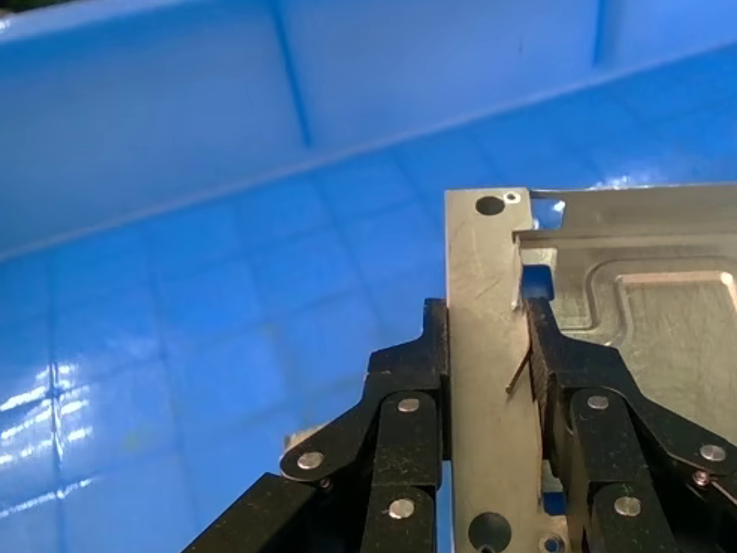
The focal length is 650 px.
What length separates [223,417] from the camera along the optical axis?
29.8 cm

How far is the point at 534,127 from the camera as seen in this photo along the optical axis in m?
0.412

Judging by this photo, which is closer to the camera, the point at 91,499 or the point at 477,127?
the point at 91,499

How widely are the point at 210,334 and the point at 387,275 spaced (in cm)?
9.4

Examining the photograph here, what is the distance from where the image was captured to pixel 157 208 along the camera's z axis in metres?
0.397

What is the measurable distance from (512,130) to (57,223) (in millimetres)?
273

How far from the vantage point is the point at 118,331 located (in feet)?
1.121

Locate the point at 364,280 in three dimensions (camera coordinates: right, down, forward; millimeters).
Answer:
(-1, 2, 342)

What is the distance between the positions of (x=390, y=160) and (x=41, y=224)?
20.0 centimetres

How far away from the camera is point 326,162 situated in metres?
0.411

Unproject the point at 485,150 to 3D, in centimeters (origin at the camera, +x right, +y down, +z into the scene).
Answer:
(7.3, -7.8, 40.2)

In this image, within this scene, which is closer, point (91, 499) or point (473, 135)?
point (91, 499)

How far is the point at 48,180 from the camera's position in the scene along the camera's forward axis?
367 mm

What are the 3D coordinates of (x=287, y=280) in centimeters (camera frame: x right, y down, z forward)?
(-4.1, 0.2, 34.9)

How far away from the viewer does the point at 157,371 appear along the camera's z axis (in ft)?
1.052

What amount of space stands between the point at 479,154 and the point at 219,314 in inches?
7.17

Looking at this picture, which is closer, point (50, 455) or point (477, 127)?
point (50, 455)

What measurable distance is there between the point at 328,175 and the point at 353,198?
27 mm

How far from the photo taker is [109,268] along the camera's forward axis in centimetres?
37.4

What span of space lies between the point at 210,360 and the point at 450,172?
6.96 inches

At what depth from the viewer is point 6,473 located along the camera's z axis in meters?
0.295
